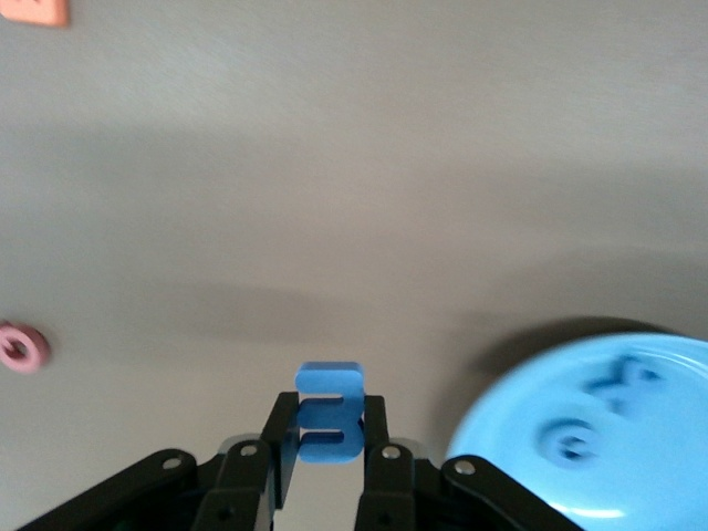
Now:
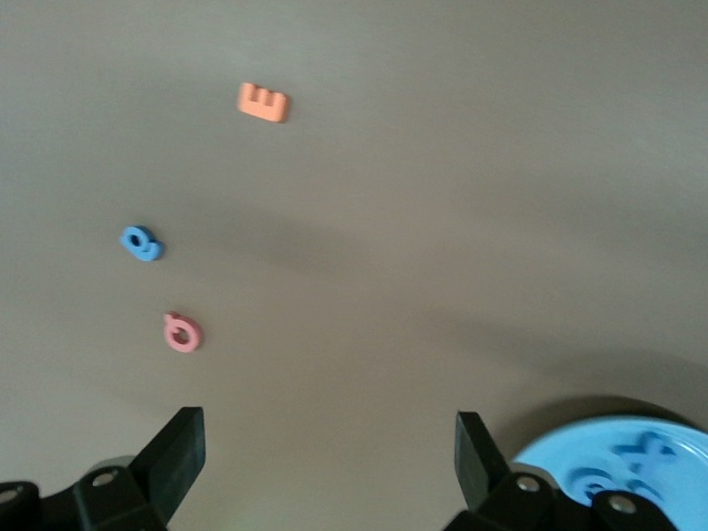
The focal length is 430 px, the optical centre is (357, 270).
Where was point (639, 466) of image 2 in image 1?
[622, 403]
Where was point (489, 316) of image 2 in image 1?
[392, 242]
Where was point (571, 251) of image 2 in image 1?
[475, 128]
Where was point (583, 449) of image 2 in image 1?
[548, 396]
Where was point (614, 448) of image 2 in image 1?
[585, 386]
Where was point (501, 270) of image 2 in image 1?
[393, 174]
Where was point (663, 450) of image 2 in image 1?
[647, 376]
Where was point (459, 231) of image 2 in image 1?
[327, 131]
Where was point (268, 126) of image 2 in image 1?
[50, 36]
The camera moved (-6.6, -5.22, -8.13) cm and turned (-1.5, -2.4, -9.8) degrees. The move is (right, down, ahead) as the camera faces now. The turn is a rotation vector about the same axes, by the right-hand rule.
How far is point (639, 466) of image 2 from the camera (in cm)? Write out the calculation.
Match in image 1: (622, 403)
Lens distortion: small
Corrected for the turn = (622, 403) rotated by (1.5, 2.4, 9.8) degrees = (619, 439)
Shift in y = 439 - 466 = -27 px
Pixels from centre = 439 - 270 = 169 px
Depth = (focal length · move down - pixels from centre · move ahead) / shift = (430 · (-5.22) - 169 · (-8.13)) / (-27) = (-2244.6 - (-1373.97)) / (-27) = -870.63 / (-27) = 32.2 cm
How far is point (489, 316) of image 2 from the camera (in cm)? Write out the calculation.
Match in image 1: (392, 242)
Lens distortion: small
Corrected for the turn = (392, 242) rotated by (1.5, 2.4, 9.8) degrees = (415, 239)
Shift in y = 239 - 316 = -77 px
Pixels from centre = 239 - 270 = -31 px
Depth = (focal length · move down - pixels from centre · move ahead) / shift = (430 · (-5.22) - (-31) · (-8.13)) / (-77) = (-2244.6 - 252.03) / (-77) = -2496.63 / (-77) = 32.4 cm
